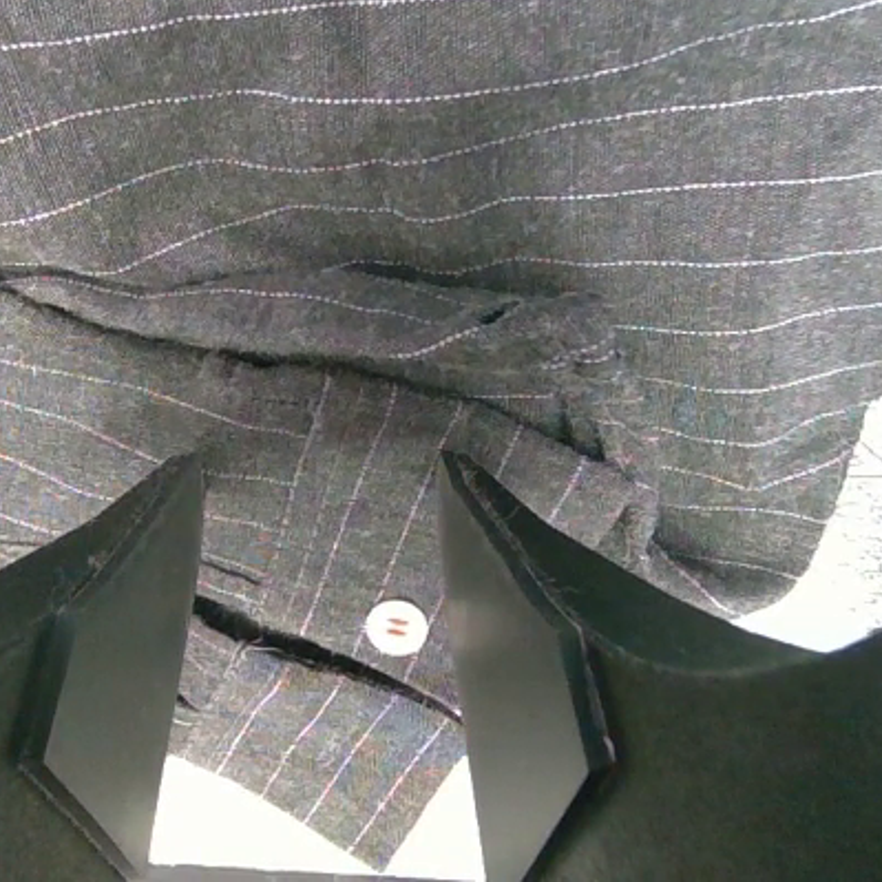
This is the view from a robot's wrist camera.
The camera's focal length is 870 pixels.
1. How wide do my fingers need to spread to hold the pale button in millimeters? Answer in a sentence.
The breadth of the pale button is about 12 millimetres.
